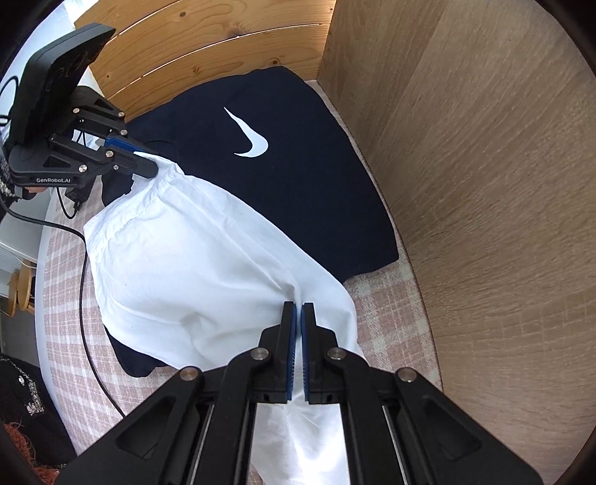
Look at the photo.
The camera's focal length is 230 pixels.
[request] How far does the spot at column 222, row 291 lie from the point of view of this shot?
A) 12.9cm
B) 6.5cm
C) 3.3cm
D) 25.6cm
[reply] A
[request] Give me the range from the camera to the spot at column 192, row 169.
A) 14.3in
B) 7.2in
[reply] B
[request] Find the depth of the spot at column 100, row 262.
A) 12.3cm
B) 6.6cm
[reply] A
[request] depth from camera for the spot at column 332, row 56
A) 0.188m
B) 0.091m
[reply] A
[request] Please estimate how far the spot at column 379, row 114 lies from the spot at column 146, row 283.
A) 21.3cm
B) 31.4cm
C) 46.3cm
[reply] A
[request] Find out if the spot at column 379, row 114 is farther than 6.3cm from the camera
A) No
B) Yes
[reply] B
